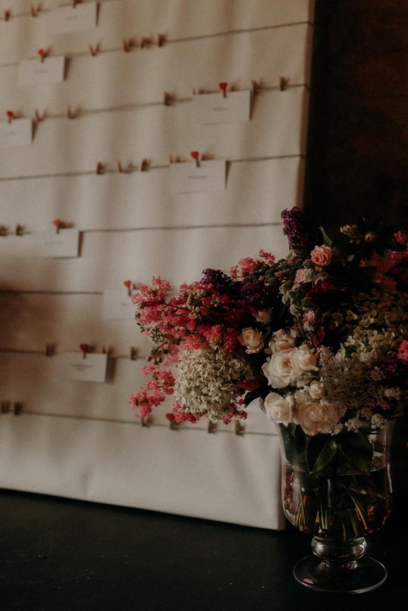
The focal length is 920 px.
To pick up the green leaf at x=355, y=451, how wide is it across?

1.5 inches

Could you tell me the width of the clear glass vase at x=337, y=504?

5.3 inches

Check whether the white rose at x=313, y=414 measures more than 5 inches from side to side.

no

Report the longest visible dimension of the vase foot base.

4.7 inches

Straight-line distance, the white rose at x=313, y=414 to the small white card at x=221, y=107?

23.4 inches

